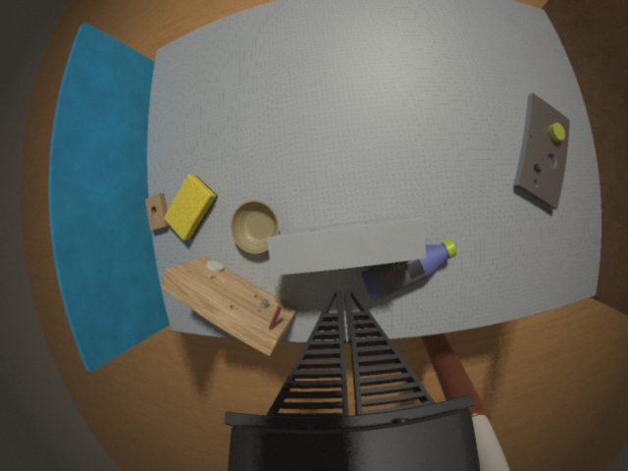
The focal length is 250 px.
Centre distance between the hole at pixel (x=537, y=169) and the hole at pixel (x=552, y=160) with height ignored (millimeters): 52
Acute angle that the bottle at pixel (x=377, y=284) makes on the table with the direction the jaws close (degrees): 23
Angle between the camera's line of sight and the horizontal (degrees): 78
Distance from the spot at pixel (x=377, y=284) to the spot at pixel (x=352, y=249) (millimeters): 114
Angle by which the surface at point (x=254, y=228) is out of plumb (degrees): 90
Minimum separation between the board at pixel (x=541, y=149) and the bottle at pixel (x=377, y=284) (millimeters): 179
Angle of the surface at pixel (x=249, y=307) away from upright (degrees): 0
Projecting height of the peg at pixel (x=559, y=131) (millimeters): 16
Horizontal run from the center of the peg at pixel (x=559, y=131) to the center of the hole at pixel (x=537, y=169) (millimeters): 106
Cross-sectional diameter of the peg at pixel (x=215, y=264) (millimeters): 34
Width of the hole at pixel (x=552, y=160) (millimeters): 30
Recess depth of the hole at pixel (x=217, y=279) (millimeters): 6
